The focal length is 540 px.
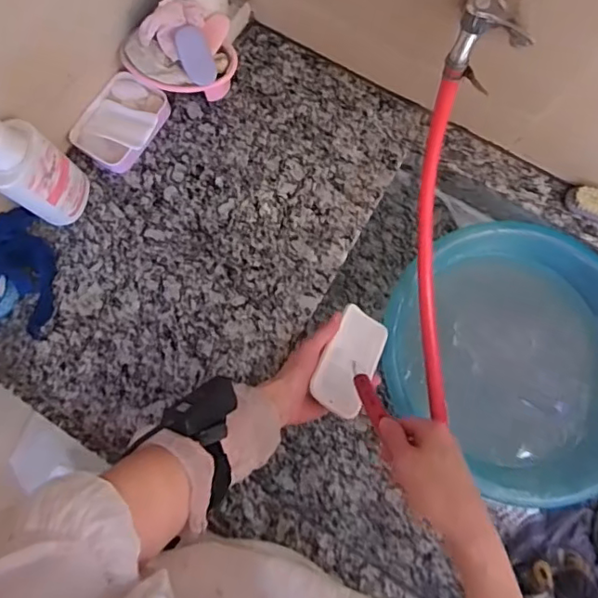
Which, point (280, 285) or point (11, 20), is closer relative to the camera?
point (11, 20)

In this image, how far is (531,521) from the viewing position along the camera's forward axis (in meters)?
0.848

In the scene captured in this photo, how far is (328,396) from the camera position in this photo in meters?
0.667

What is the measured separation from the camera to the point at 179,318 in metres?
0.703

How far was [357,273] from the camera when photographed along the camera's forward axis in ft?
2.905

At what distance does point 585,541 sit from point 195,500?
22.84 inches

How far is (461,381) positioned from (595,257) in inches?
10.11

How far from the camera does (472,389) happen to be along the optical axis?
2.684ft

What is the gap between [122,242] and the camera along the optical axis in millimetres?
715

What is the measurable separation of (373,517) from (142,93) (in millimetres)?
682

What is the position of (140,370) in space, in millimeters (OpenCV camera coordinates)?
(-195, 80, 697)

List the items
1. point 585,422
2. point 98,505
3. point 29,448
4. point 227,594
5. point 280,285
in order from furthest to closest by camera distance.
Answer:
point 29,448, point 585,422, point 280,285, point 227,594, point 98,505

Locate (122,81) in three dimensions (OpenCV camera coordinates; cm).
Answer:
(-24.9, -30.7, 70.8)

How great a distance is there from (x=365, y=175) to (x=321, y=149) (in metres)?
0.071

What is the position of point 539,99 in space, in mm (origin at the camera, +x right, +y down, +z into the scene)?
(272, -226, 579)

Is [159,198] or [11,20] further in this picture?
[159,198]

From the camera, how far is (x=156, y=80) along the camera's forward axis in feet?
2.166

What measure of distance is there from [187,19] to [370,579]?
27.18 inches

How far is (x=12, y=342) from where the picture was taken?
699 millimetres

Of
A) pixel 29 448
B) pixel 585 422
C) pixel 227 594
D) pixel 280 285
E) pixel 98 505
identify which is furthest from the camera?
pixel 29 448

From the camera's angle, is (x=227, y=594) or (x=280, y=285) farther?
(x=280, y=285)

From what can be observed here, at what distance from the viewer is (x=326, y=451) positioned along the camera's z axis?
33.61 inches

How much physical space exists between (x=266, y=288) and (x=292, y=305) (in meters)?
0.040
